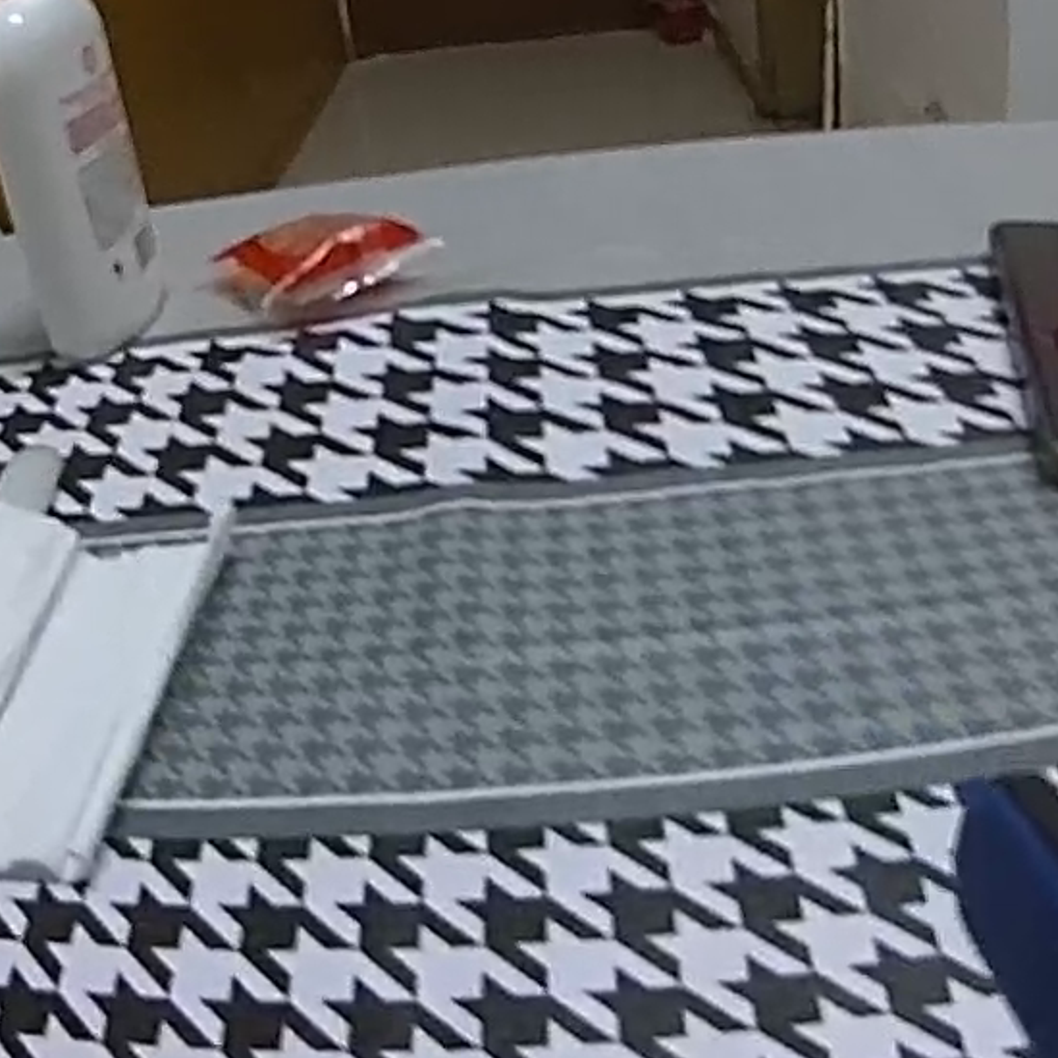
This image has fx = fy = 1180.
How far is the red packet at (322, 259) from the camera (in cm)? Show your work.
Real size ≈ 8.1 cm
Edges: (228, 285), (420, 234)
Size in the image = √((420 − 228)² + (285 − 234)²) = 199 px
Distance from the camera = focal length × real size / size in the image = 1180 × 8.1 / 199 = 48.0 cm
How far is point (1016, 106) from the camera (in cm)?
124.9
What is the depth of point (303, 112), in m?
3.23
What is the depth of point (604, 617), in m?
0.29
